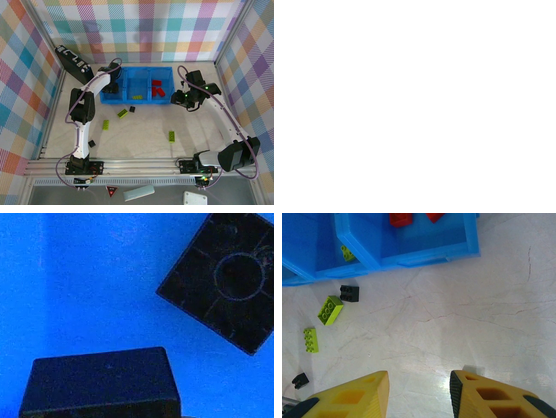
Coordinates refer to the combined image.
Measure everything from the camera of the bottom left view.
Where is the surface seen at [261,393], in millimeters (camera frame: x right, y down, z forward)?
(42, 26, 128)

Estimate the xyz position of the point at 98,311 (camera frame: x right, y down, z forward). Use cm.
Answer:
(-1.4, -0.2, 12.9)

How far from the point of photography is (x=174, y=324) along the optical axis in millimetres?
126

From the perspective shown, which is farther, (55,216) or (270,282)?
(55,216)

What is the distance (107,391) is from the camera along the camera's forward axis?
0.238ft

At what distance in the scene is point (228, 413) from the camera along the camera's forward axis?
0.431 feet

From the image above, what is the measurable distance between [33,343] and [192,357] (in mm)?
58

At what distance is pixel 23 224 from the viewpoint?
0.402 ft

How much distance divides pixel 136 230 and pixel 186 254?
23 mm

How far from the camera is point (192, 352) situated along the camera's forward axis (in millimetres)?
127

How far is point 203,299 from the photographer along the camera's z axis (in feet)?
0.346

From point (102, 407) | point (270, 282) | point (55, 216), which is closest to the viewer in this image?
point (102, 407)

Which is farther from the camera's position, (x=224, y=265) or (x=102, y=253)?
(x=102, y=253)

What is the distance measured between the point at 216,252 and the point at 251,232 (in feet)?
0.034

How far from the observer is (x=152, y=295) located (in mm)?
124

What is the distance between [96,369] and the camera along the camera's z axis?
0.080 meters

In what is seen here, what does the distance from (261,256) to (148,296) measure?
40mm
